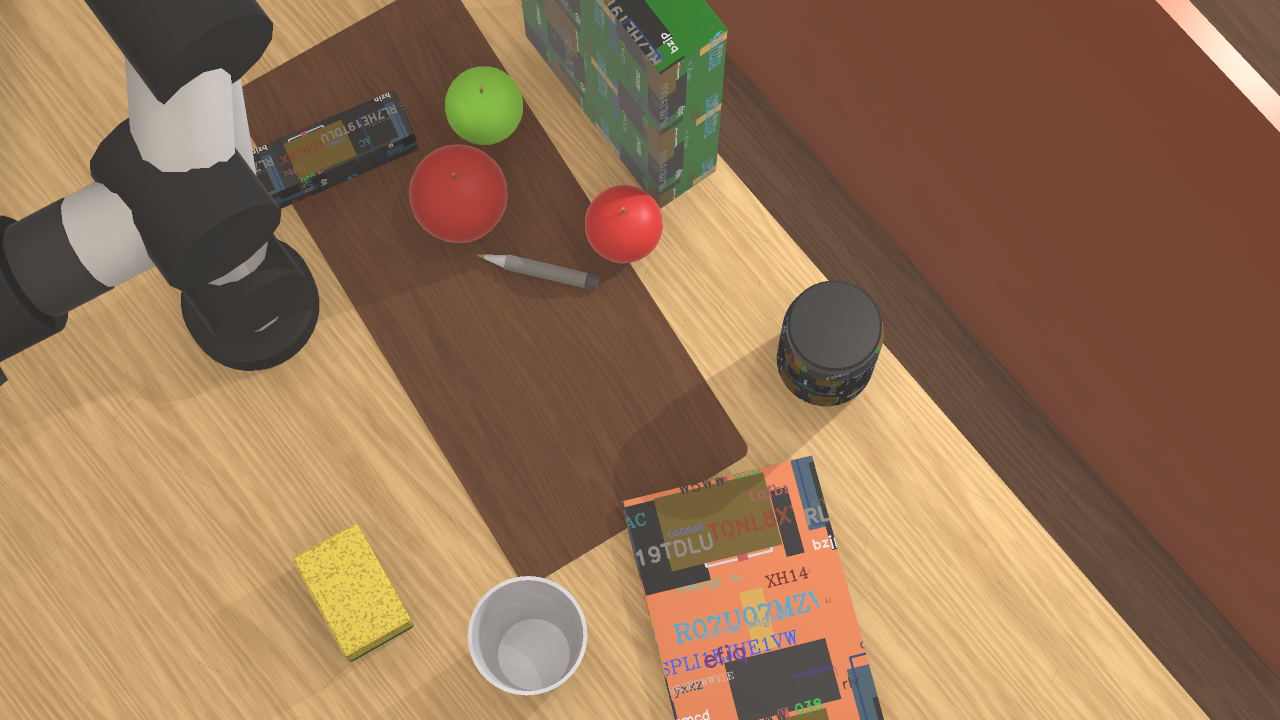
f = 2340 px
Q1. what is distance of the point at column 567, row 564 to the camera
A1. 1.85m

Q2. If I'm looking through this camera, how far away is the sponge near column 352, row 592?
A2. 1.81m

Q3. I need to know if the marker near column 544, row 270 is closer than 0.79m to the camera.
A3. No

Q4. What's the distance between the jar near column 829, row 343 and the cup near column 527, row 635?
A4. 0.33m

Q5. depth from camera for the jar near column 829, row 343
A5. 1.79m

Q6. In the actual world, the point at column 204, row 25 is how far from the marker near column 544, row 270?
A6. 0.59m

